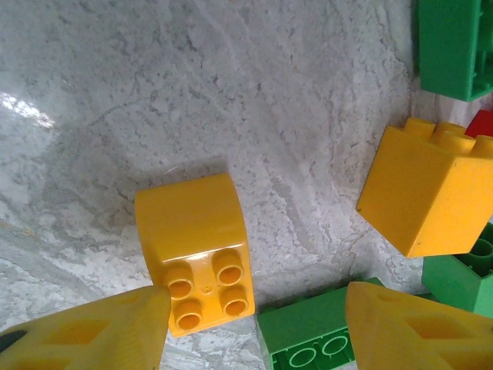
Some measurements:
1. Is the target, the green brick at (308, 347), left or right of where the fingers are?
Looks like right.
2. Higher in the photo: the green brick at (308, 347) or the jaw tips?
The jaw tips are higher in the photo.
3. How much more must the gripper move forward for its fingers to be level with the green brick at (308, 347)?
The green brick at (308, 347) is 0.8 in ahead.
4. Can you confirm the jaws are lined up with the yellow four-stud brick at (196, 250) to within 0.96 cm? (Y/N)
N
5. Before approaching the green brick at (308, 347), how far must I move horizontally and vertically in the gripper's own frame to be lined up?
It's 0.9 in right and 1.9 in down in the gripper's frame.
